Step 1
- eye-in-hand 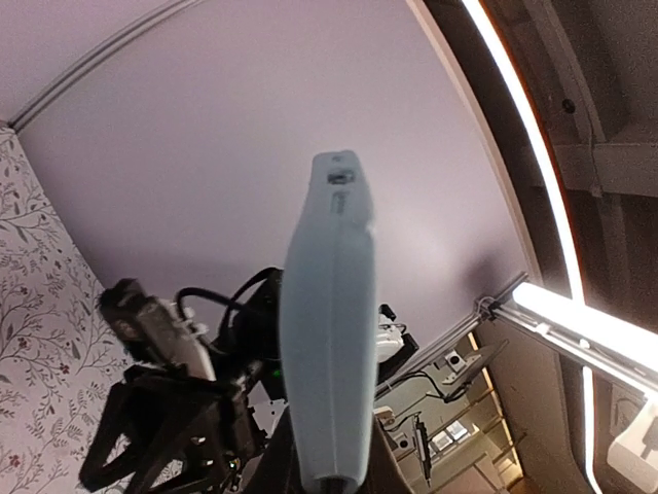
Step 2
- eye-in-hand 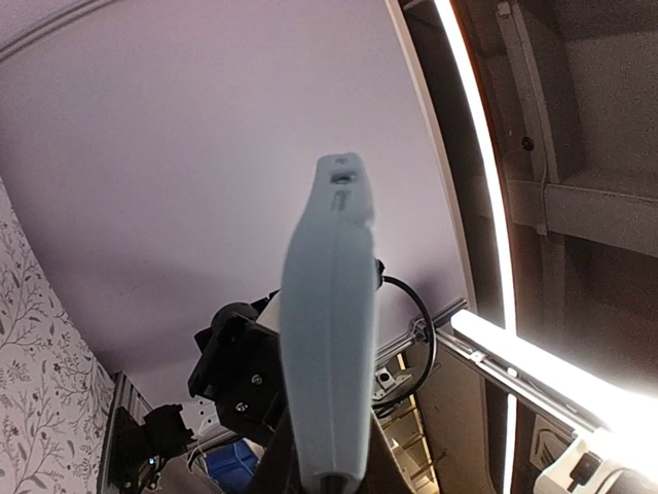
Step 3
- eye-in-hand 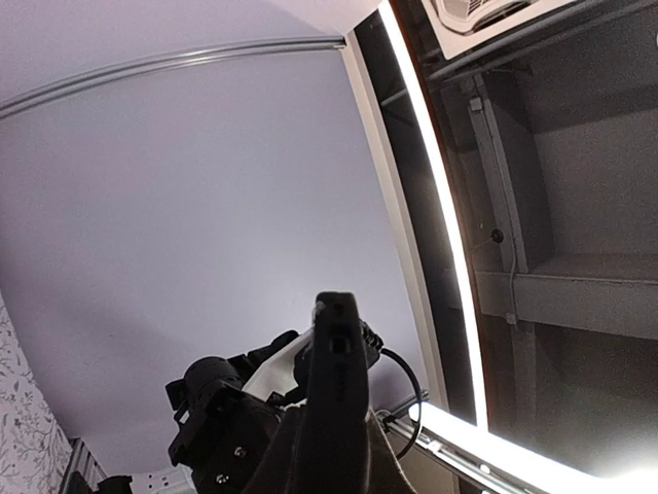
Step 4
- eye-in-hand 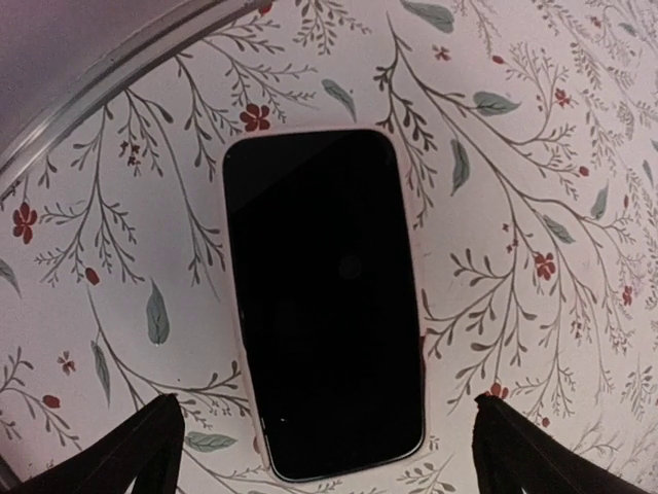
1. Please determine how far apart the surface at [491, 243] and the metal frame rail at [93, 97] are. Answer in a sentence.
The real-world distance between the surface at [491, 243] and the metal frame rail at [93, 97] is approximately 0.21 meters.
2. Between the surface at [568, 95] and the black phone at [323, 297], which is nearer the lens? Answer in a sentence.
Between the surface at [568, 95] and the black phone at [323, 297], the nearer to the camera turns out to be the black phone at [323, 297].
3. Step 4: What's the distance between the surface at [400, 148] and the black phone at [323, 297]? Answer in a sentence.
The Euclidean distance from the surface at [400, 148] to the black phone at [323, 297] measures 0.08 meters.
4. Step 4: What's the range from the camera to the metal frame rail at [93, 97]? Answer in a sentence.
Looking through the camera, the metal frame rail at [93, 97] is about 0.13 meters away.
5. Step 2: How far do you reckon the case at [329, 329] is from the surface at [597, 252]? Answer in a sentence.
The real-world distance between the case at [329, 329] and the surface at [597, 252] is approximately 3.04 meters.
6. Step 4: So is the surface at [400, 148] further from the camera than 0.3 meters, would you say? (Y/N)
N
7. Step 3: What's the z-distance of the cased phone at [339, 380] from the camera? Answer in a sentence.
The distance between the lens and the cased phone at [339, 380] is 0.08 meters.
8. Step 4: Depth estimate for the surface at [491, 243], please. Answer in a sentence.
The range from the camera to the surface at [491, 243] is 0.16 meters.
